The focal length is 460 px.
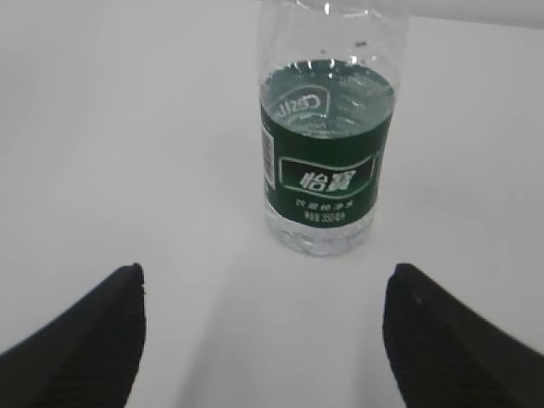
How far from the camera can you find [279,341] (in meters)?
0.21

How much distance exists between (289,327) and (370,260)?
5.7 centimetres

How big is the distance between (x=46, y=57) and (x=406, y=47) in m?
0.30

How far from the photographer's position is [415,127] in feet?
1.04

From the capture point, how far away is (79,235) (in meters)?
0.25

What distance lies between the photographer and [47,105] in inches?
13.00

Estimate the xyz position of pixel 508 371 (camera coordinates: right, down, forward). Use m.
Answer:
(0.037, 0.026, 0.073)

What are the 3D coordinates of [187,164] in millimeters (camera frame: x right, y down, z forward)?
(-53, -25, 288)

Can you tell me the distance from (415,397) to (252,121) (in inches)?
9.62

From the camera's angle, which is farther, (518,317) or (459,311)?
(518,317)

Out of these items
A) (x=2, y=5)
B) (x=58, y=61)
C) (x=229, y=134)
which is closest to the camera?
(x=229, y=134)

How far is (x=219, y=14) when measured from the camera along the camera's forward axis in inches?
17.34

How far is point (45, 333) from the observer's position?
0.09m

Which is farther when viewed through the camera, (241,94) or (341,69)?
(241,94)

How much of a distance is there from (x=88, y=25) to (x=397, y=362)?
1.374 feet

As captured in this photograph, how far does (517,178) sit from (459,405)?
0.777 feet

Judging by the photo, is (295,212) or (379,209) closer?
(295,212)

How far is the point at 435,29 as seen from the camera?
0.42 m

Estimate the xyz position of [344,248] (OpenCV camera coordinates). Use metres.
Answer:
(0.037, 0.022, 0.234)

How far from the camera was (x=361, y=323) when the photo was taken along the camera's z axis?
0.21 m

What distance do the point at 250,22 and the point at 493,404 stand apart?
414 mm

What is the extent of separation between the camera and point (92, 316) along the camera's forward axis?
91 mm

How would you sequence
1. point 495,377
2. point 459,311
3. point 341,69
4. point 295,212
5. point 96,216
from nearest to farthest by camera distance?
1. point 495,377
2. point 459,311
3. point 341,69
4. point 295,212
5. point 96,216
